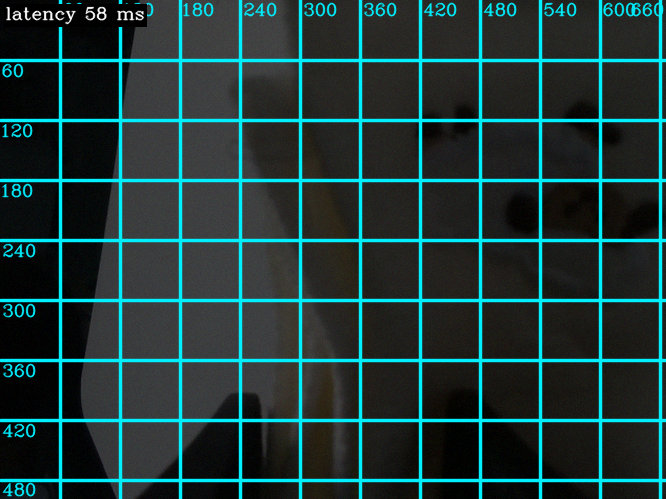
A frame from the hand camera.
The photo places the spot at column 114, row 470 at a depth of 40 centimetres.
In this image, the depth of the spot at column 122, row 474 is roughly 39 centimetres.
